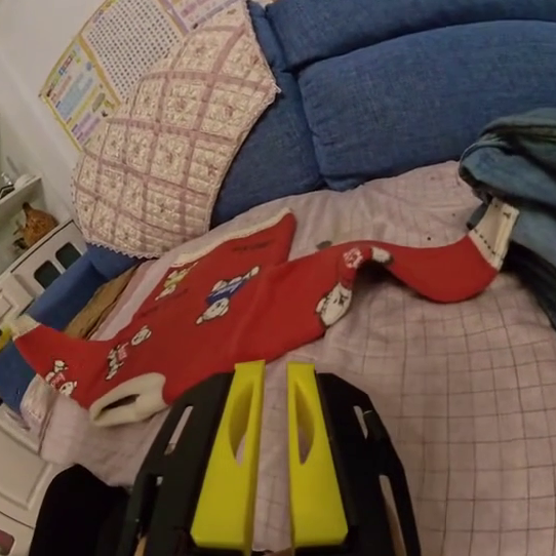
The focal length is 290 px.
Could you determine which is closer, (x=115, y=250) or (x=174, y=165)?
(x=174, y=165)

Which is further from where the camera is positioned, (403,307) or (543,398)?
(403,307)

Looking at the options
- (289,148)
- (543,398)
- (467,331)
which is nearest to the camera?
(543,398)

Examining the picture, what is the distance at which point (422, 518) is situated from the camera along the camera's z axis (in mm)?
226

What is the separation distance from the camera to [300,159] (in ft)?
4.429

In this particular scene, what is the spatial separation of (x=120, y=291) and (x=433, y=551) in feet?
6.625

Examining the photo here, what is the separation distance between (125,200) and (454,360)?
6.630ft

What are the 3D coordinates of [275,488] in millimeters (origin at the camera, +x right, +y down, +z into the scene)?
(-6, 279, 319)

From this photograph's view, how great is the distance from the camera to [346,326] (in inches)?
21.44

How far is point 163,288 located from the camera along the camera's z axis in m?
1.319

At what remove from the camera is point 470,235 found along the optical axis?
550mm

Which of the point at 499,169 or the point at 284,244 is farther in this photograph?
the point at 284,244

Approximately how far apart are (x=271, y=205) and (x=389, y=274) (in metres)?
0.936

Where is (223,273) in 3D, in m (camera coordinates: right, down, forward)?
(-0.198, -0.021, 1.062)

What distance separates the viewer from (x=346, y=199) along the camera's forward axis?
114.3 cm

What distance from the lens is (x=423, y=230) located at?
72.4 cm

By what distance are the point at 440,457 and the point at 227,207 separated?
4.841 ft

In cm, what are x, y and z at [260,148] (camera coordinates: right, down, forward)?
(-8.5, -61.8, 135.7)

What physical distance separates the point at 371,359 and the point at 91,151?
238.4cm

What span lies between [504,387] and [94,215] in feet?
8.235

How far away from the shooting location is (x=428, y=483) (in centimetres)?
25.8

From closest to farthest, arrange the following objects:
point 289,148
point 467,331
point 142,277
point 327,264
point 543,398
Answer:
point 543,398, point 467,331, point 327,264, point 289,148, point 142,277

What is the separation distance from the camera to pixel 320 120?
121.3 centimetres
